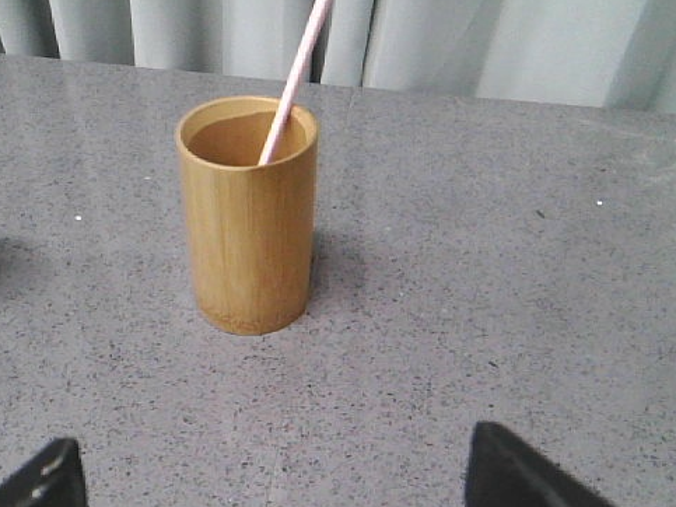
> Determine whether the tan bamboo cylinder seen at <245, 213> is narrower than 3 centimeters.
Nope.
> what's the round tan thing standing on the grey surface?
a bamboo-looking cup
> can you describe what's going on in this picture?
a tan, wood-like cup stands on a speckled grey surface with a thin pale pink stick poking out of it. there's a pale, ridged backdrop behind, and blurry dark gripper tips show at the bottom. a bit of something dark is also just visible at the left edge.
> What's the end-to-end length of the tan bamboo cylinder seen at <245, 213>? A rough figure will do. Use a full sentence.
The true length of the tan bamboo cylinder seen at <245, 213>, not its pixel size, is 15 centimeters.
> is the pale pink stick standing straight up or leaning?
it's leaning, with its top tilted to the right.
